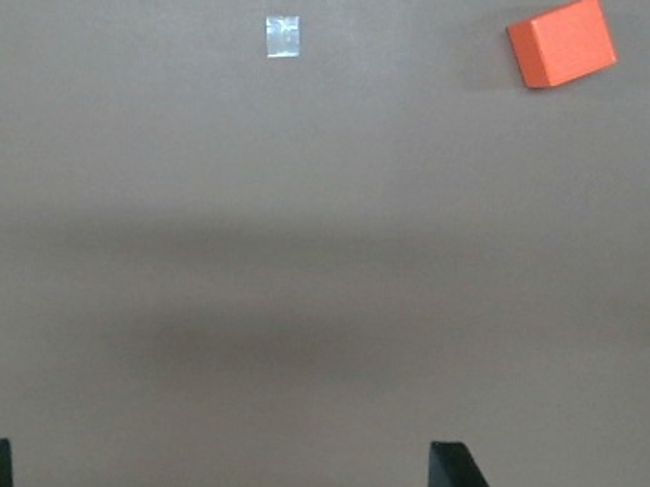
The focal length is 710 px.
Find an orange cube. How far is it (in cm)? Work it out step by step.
Location: (563, 44)
Endpoints: (551, 9), (575, 76)
Size in pixels = √((575 − 551)² + (76 − 9)²) = 71 px
True size ≈ 4.9 cm
Distance = focal length × true size ÷ size in pixels = 710 × 4.9 ÷ 71 = 49.0 cm
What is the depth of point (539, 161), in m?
0.543
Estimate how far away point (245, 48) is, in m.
0.530
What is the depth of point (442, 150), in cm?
54.2
